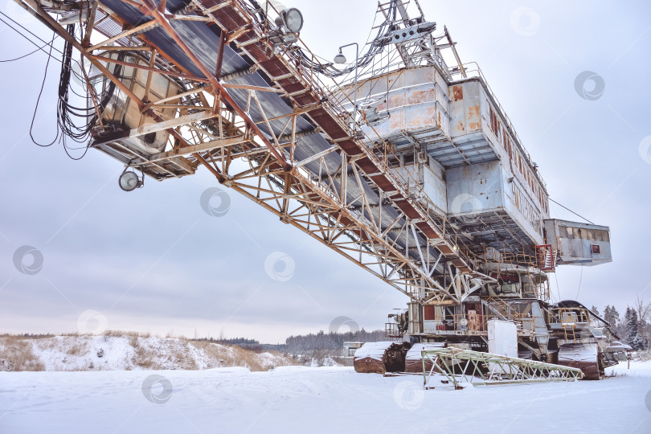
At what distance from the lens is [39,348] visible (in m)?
25.7

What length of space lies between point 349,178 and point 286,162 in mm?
3815

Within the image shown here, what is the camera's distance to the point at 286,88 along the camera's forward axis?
1003 cm

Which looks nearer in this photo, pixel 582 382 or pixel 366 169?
pixel 366 169

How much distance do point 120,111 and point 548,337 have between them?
20.0 meters

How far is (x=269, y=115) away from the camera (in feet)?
36.2

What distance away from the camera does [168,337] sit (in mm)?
31875

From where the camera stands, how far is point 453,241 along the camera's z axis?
68.4ft

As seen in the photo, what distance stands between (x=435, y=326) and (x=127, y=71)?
1670 centimetres

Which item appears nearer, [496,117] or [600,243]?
[496,117]

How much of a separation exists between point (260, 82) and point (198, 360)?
2544 centimetres

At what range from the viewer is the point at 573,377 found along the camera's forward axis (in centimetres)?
1723

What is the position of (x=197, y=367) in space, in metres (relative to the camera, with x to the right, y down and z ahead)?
(-8.71, 10.24, 29.12)

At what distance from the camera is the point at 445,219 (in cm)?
1912

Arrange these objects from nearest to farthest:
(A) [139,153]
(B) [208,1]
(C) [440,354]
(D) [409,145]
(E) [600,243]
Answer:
(B) [208,1], (A) [139,153], (C) [440,354], (D) [409,145], (E) [600,243]

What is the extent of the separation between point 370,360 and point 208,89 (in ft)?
44.4

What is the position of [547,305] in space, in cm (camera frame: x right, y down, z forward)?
(1150, 460, 2217)

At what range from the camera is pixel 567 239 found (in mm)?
26469

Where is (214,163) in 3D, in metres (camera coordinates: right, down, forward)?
(-2.93, -1.41, 11.28)

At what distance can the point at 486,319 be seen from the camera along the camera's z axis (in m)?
20.7

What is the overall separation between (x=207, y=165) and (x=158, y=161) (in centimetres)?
124

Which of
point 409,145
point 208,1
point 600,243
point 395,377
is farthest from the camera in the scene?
point 600,243

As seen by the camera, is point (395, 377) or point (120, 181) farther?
point (395, 377)
